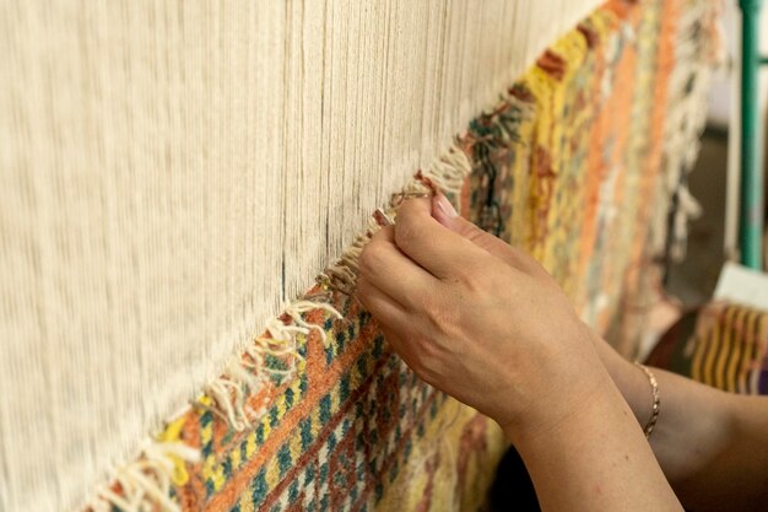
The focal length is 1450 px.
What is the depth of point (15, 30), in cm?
47.1
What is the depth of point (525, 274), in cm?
65.0
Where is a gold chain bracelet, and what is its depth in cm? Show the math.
Location: (654, 397)
Edge pixels: (644, 365), (649, 437)
Size in the image = √((649 - 644)² + (437 - 365)²) = 72 px
Physical size ≈ 4.2 cm
Depth = focal length × physical size / size in the image = 1450 × 4.2 / 72 = 84.6 cm
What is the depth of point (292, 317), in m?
0.65
